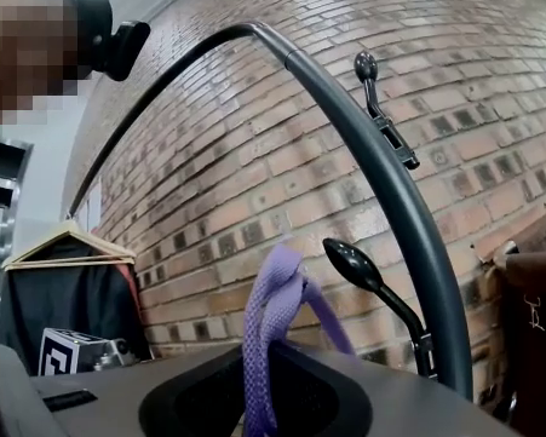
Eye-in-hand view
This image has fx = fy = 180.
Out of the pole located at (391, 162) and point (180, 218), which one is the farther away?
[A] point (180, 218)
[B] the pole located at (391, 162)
[A]
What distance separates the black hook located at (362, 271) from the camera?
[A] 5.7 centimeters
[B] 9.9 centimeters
[B]
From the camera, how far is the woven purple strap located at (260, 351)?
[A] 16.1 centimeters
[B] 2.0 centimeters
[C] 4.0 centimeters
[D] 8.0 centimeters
[D]
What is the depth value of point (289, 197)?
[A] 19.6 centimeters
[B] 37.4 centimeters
[B]
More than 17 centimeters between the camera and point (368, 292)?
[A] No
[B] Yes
[B]
